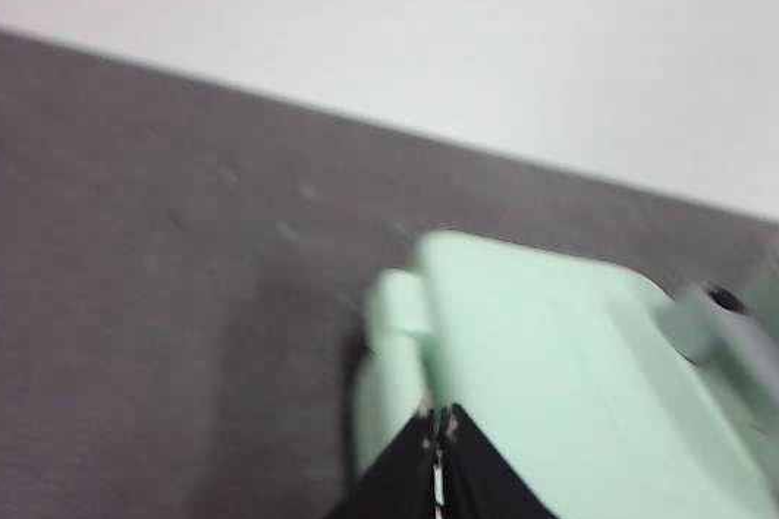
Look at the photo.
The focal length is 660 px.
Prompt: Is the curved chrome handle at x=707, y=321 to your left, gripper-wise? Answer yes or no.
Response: no

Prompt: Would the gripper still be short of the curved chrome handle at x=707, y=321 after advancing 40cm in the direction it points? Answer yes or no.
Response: no

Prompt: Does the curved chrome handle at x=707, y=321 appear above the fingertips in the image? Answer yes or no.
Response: yes

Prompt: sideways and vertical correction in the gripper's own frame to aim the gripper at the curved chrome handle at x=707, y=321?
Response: right by 13.3cm / down by 7.1cm

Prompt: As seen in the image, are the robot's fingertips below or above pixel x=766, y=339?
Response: below

